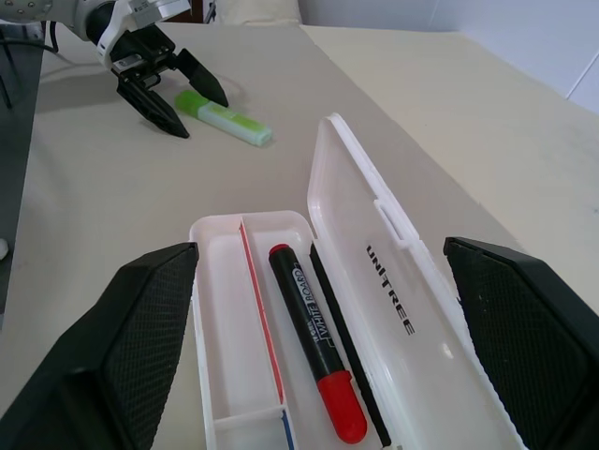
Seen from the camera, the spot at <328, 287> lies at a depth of ten inches.
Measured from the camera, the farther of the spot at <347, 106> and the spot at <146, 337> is the spot at <347, 106>.
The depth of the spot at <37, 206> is eleven inches.
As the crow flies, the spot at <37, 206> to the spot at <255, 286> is seven inches.
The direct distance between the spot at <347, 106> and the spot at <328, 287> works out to eleven inches.
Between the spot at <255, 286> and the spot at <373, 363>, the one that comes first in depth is the spot at <373, 363>.
